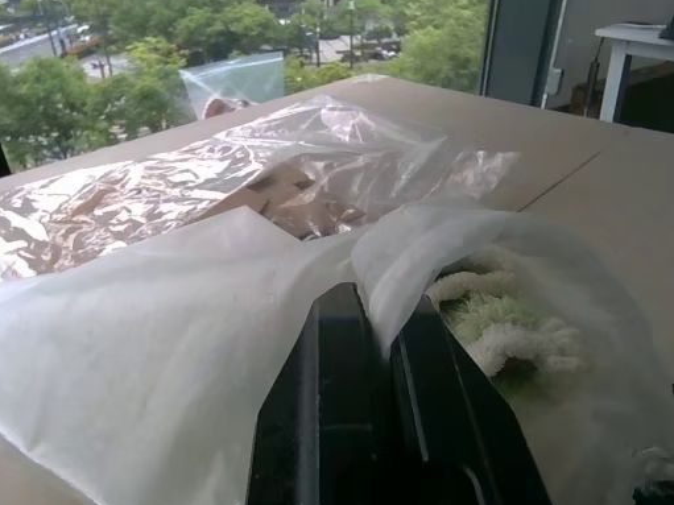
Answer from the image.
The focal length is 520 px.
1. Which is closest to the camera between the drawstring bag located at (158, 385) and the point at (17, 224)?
the drawstring bag located at (158, 385)
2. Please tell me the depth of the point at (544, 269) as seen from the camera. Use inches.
4.4in
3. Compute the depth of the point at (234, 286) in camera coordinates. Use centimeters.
10.8cm
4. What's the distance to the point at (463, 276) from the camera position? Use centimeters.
9.7cm
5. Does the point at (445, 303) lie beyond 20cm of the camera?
no
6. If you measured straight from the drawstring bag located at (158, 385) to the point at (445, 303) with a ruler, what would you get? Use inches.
2.3in
